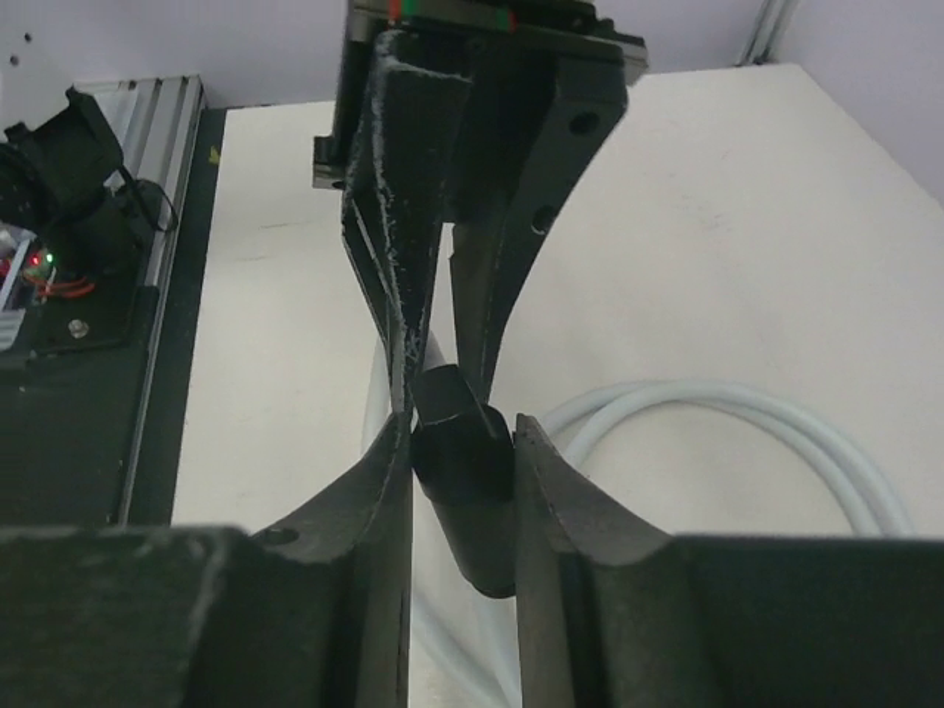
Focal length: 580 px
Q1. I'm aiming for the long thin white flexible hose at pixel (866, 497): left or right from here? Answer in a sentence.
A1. Relative to the end effector, the long thin white flexible hose at pixel (866, 497) falls on the right.

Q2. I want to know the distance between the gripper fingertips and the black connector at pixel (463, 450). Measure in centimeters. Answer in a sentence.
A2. The gap between the jaw tips and the black connector at pixel (463, 450) is about 0.9 cm.

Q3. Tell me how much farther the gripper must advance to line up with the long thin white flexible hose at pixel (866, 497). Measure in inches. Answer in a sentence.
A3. The approach depth from the fingertips to the long thin white flexible hose at pixel (866, 497) is about 3.4 in.

